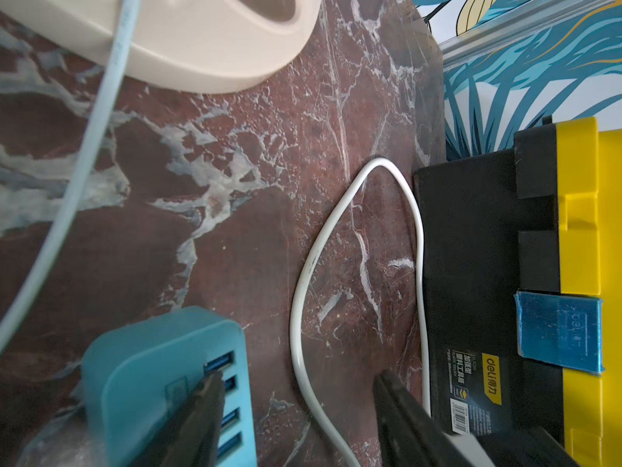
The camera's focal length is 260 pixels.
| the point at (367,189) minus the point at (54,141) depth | 169 millimetres. |
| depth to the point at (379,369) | 264 millimetres. |
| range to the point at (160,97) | 111 millimetres. |
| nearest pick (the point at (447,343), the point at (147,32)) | The point at (147,32). |
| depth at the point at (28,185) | 80 millimetres. |
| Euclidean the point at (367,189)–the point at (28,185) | 227 millimetres. |
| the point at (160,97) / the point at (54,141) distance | 43 millimetres. |
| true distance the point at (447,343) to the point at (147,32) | 388 millimetres. |
